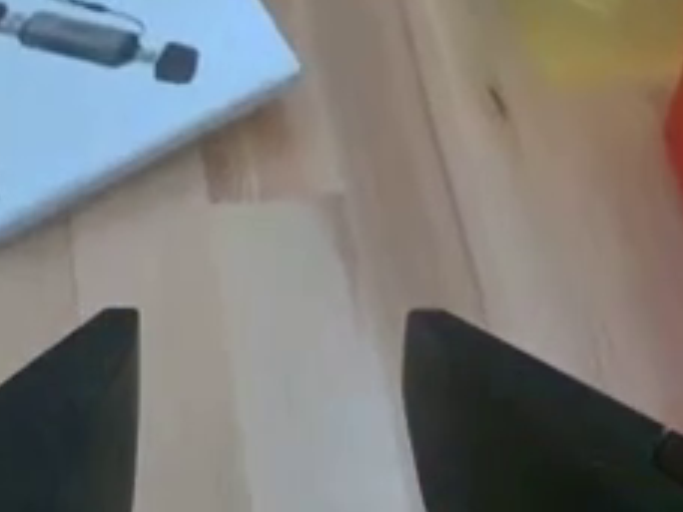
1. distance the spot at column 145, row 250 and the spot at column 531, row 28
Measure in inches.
6 in
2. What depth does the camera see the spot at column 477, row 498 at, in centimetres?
9 cm
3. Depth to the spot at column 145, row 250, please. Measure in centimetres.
30 cm
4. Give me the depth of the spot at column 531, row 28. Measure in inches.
13 in
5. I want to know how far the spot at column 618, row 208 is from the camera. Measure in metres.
0.33 m
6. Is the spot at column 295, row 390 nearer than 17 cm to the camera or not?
No
